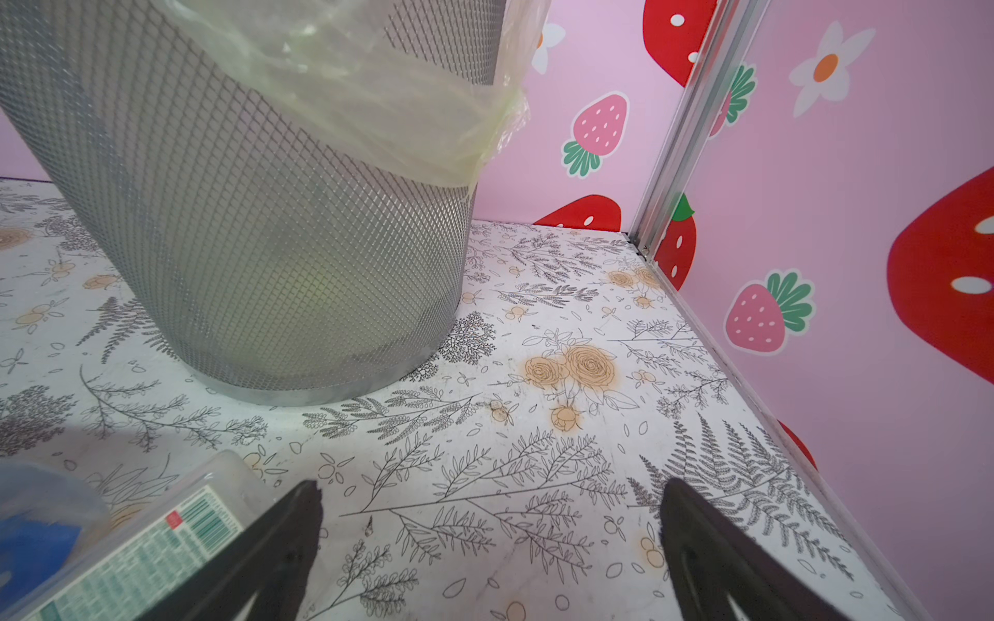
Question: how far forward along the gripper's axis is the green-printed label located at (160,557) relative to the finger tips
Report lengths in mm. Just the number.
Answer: 29

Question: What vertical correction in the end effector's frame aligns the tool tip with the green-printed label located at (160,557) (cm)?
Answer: down 7.7

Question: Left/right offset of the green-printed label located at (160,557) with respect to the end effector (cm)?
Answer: left 14.9

